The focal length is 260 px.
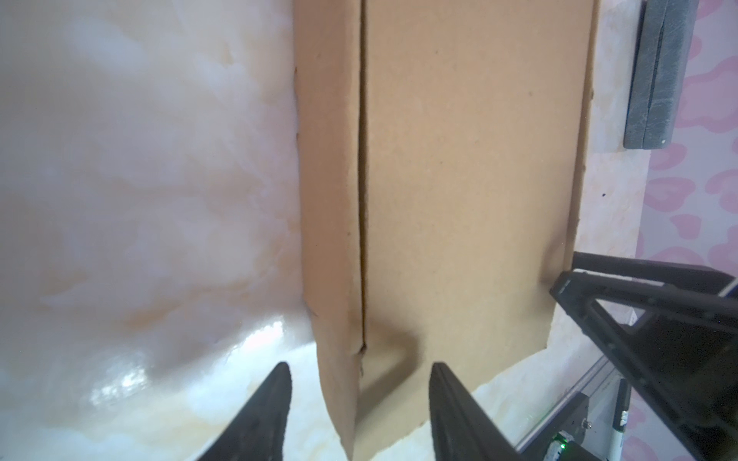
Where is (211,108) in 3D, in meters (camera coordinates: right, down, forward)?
(-0.056, -0.043, 0.097)

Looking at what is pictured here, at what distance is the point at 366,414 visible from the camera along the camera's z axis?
3.60 inches

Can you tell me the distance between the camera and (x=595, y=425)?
399 mm

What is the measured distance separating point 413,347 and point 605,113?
346mm

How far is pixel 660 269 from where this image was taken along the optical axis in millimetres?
146

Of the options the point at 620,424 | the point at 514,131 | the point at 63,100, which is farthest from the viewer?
the point at 620,424

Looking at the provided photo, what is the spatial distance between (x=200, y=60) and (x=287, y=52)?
33 mm

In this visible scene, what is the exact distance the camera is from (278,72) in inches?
4.22

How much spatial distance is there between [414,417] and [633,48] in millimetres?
440

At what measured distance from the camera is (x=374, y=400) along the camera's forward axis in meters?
0.092

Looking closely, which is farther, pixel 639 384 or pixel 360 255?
pixel 639 384

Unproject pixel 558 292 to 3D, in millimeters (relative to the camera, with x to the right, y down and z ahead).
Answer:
(103, 30, 133)

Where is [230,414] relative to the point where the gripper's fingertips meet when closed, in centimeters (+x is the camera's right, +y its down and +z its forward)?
(-5.7, 2.7, 2.2)

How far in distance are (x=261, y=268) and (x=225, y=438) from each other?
0.204ft

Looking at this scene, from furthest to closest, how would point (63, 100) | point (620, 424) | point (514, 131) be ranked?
1. point (620, 424)
2. point (514, 131)
3. point (63, 100)

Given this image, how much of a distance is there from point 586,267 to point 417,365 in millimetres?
136

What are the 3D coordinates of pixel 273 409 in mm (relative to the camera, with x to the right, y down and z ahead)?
(-25, 49, 76)

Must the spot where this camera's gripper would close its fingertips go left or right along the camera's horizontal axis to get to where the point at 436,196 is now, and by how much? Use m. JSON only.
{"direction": "right", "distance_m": 0.028}

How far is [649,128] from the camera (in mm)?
300

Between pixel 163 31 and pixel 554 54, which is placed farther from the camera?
pixel 554 54

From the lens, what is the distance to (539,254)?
138 millimetres

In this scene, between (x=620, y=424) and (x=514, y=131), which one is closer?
(x=514, y=131)

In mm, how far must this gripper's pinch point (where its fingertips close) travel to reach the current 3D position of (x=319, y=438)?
78

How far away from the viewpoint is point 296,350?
0.422 ft

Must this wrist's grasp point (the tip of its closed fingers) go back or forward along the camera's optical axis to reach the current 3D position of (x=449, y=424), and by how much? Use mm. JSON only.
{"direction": "back", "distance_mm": 19}

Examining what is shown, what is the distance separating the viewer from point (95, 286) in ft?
0.286

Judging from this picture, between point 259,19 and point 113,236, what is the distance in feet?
0.302
